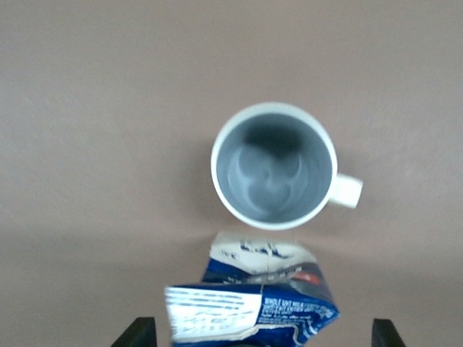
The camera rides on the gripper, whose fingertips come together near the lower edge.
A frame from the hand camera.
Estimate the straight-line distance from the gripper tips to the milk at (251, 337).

0.7 centimeters

